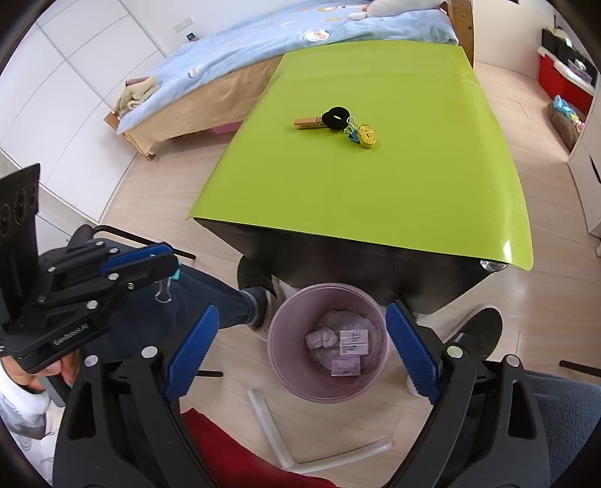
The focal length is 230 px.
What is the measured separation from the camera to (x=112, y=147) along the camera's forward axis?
138.3cm

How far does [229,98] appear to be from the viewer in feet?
2.491

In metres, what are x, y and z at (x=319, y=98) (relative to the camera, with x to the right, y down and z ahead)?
(0.032, -0.247, 0.340)

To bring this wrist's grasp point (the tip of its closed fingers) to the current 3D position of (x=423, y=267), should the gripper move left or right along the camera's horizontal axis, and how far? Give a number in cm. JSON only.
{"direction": "right", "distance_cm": 13.3}

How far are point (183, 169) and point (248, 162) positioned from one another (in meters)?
1.054

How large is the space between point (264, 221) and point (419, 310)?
408 mm

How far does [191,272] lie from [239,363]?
37.4 centimetres

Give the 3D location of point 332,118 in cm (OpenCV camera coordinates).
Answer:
(4.3, -16.7, 27.4)

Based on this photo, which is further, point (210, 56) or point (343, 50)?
point (210, 56)

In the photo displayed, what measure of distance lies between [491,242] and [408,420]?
486 millimetres

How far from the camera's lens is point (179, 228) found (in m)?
0.940

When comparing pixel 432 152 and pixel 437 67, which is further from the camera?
pixel 437 67

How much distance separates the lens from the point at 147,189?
49.15 inches

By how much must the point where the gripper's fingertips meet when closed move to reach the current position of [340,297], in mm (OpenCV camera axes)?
(76, 67, 307)

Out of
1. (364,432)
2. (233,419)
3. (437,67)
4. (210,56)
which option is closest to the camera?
(437,67)

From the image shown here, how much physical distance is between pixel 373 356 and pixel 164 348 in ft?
1.586

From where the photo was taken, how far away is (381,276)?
0.299 m

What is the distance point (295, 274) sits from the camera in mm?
476

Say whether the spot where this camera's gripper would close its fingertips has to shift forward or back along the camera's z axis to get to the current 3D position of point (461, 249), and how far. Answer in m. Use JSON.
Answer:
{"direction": "forward", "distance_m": 0.047}

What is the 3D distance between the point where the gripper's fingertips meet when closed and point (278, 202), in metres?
0.165

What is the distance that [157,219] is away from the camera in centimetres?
105.0

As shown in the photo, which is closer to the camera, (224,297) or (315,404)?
(224,297)

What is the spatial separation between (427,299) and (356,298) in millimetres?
130

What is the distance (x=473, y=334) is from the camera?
37.9 cm

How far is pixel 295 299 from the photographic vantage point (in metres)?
0.400

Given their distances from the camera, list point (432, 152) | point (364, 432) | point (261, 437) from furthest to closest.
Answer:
1. point (261, 437)
2. point (364, 432)
3. point (432, 152)

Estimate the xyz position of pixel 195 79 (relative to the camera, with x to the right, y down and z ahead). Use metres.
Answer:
(-0.424, -0.660, 0.687)
